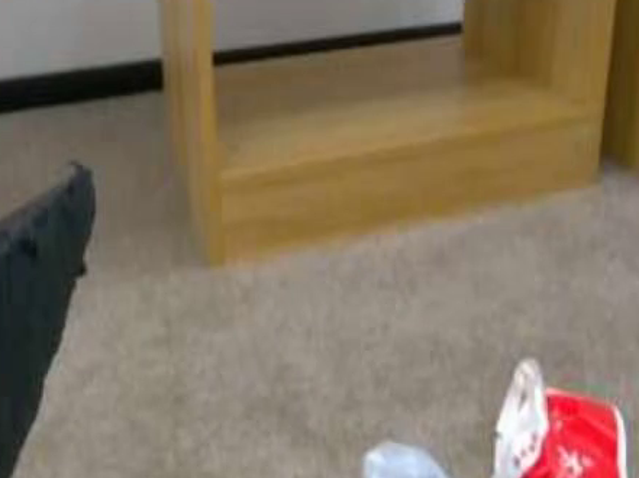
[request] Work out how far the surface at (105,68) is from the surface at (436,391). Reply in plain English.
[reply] It's about 970 millimetres.
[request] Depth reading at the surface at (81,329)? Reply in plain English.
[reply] 792 millimetres from the camera.
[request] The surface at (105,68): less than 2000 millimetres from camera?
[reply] yes
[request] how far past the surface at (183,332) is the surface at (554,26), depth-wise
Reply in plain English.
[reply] Approximately 276 millimetres.
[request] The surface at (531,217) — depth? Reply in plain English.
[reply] Around 968 millimetres.
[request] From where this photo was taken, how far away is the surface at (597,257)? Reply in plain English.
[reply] Close to 882 millimetres.
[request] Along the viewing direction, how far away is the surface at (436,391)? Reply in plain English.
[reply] Around 696 millimetres.
